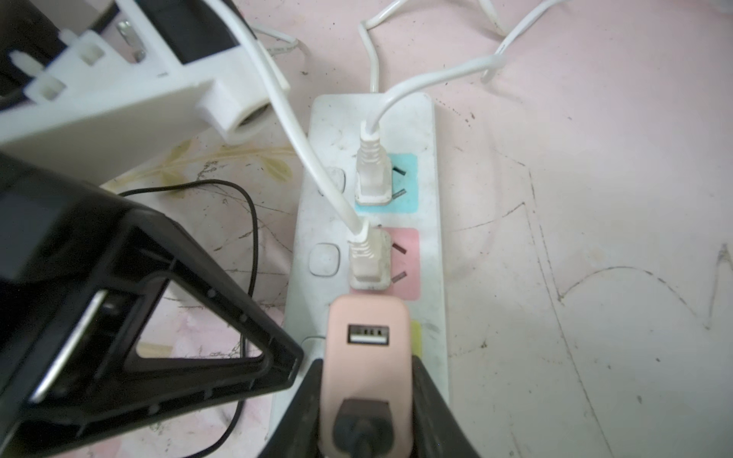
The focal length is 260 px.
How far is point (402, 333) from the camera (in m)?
0.077
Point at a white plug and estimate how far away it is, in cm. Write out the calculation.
Pixel: (372, 161)
Edge pixels: (356, 163), (391, 163)
Span in pixels = 391 - 356 = 35 px
Real span ≈ 1.8 cm
Depth = focal length × real span / span in pixels = 260 × 1.8 / 35 = 13.4 cm
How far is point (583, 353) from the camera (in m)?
0.139
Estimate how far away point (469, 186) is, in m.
0.172
